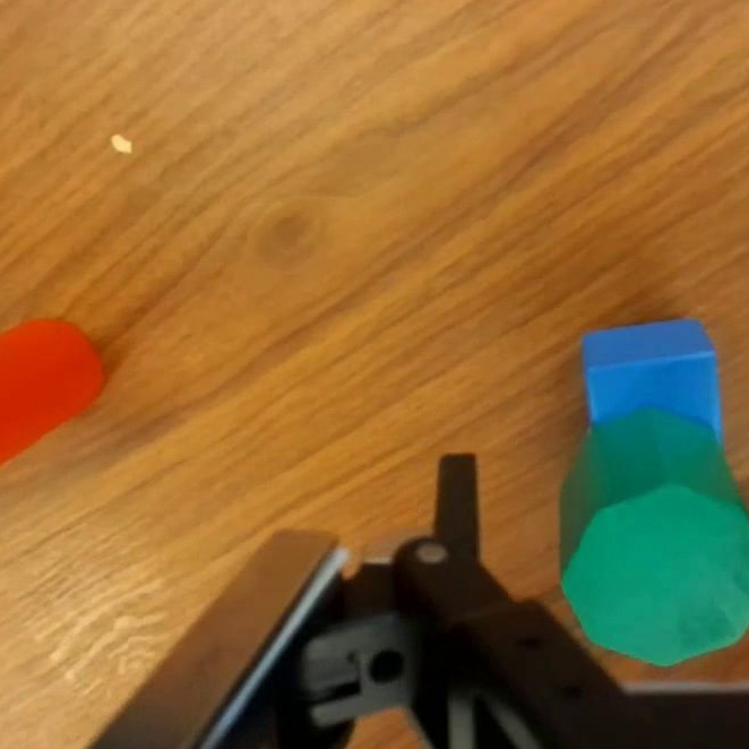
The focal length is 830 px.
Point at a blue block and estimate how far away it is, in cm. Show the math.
Position in the image: (648, 363)
Opposite edges: (586, 391), (718, 378)
Size in pixels = √((718 - 586)² + (391 - 378)²) = 133 px
Physical size ≈ 2.9 cm
Distance = focal length · physical size / size in pixels = 830 · 2.9 / 133 = 18.1 cm
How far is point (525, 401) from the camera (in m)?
0.24
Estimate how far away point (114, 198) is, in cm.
22.9
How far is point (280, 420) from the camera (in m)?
0.25
